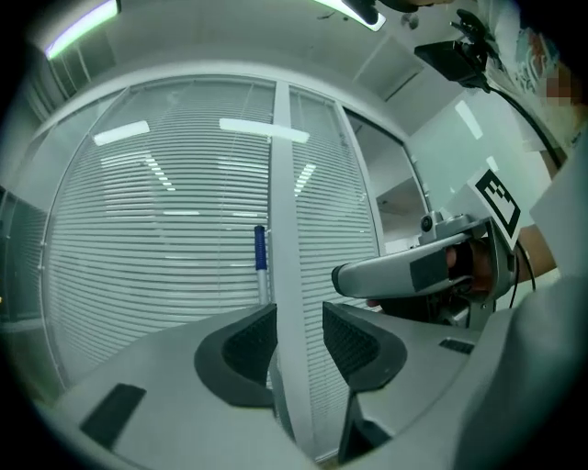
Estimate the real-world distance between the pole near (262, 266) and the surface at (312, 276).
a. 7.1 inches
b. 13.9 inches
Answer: a
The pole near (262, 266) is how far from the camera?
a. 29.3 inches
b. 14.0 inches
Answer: b
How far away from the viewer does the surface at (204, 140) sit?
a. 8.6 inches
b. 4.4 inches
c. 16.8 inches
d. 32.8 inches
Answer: c
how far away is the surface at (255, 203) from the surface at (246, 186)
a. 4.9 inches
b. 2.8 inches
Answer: b
